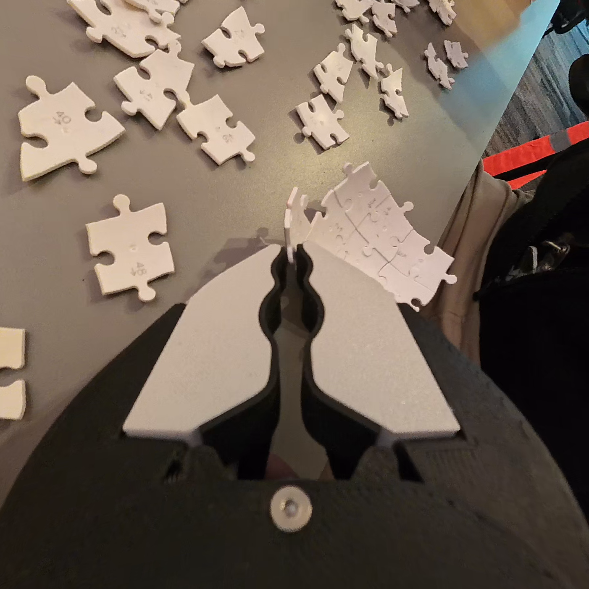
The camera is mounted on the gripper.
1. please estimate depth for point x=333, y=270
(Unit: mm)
107 mm or so.
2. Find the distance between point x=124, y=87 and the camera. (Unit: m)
About 0.131 m from the camera.
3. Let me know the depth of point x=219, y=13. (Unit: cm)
I'd estimate 16.7 cm.
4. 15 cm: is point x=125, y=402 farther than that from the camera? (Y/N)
N
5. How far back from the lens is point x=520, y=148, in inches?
Roughly 54.8 in.
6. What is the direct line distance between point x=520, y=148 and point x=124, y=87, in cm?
Looks like 170.6 cm.
